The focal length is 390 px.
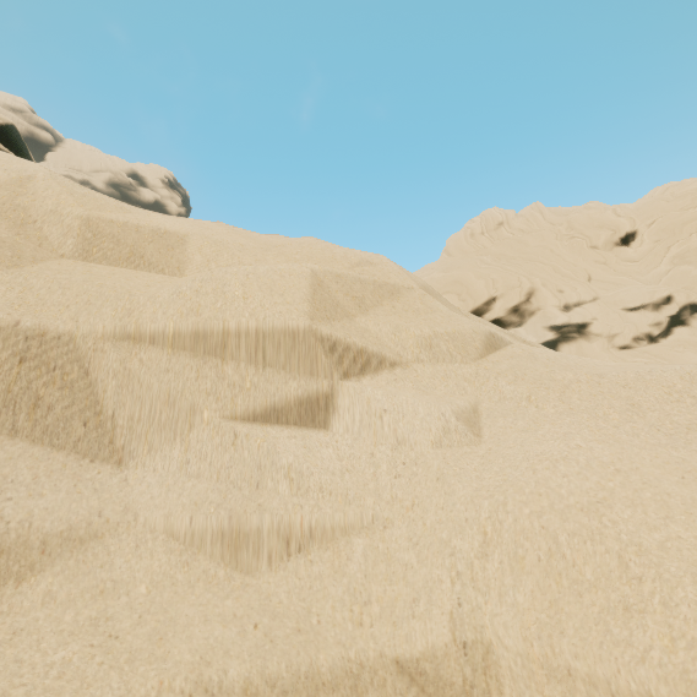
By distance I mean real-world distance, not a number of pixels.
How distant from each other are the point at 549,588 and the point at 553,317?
36.6 metres

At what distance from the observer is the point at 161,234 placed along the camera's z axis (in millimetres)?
1513

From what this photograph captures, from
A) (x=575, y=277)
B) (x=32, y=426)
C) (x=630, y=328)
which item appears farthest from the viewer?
(x=575, y=277)

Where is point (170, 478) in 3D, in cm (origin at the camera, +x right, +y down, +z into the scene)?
(-40, 29, 88)

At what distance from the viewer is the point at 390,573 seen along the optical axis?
2.67 ft

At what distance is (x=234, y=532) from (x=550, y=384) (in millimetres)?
917

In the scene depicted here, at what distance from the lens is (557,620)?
25.5 inches

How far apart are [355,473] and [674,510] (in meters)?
0.60

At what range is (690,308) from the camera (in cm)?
3267

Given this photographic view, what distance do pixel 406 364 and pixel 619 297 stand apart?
4082cm

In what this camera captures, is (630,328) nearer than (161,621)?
No

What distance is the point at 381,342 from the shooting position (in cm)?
124

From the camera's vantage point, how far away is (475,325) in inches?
57.8

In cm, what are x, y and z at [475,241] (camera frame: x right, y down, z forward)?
(1530, -1291, 4724)

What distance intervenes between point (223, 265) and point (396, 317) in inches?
28.0

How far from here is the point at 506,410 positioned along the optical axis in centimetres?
108

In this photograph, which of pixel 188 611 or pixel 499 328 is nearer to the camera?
pixel 188 611

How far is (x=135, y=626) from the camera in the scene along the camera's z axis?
0.66 m

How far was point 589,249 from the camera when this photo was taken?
41564 mm

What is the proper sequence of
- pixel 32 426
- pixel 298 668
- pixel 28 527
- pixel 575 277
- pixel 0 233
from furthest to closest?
pixel 575 277, pixel 0 233, pixel 32 426, pixel 28 527, pixel 298 668

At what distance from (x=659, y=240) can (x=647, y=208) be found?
204 inches

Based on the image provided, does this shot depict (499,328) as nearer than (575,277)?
Yes

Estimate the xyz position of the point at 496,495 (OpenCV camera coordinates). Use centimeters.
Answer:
(30, 30, 81)
